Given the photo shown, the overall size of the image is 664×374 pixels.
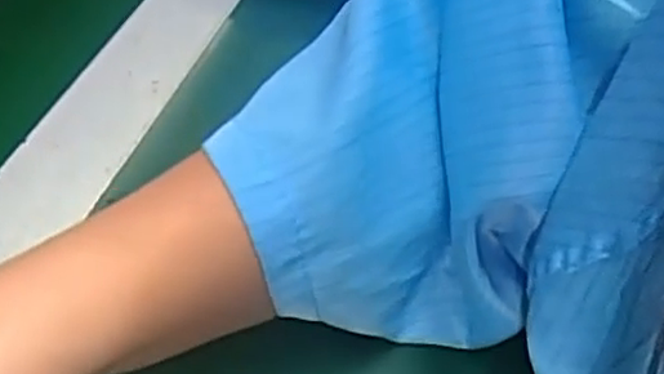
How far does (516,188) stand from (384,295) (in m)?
0.061

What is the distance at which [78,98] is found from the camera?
39.0cm

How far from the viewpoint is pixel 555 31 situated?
9.94 inches

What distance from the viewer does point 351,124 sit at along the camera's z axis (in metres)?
0.262

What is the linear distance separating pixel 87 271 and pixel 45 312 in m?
0.017

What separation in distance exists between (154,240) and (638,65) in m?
0.137

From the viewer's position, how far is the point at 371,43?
27.6 cm

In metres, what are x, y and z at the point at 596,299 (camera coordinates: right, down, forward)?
(0.073, 0.031, 0.250)

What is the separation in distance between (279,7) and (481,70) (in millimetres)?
220

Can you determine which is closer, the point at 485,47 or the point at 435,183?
the point at 485,47

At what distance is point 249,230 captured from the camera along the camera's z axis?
0.832 ft

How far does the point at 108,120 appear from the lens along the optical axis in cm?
39.0

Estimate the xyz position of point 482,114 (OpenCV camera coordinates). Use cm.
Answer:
(4.4, -2.2, 25.9)

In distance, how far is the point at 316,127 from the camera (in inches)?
10.24

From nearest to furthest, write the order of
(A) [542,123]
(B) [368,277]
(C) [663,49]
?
(C) [663,49] < (A) [542,123] < (B) [368,277]

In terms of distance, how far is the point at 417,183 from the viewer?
0.283 meters

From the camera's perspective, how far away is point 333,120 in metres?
0.261

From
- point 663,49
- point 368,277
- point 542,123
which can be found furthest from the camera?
point 368,277

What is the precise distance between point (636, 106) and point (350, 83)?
82 mm

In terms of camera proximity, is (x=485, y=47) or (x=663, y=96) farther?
(x=485, y=47)

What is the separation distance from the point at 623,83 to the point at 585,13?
30 millimetres

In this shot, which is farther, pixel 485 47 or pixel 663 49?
pixel 485 47

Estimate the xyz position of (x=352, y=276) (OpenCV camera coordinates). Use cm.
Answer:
(0.6, 2.9, 27.8)
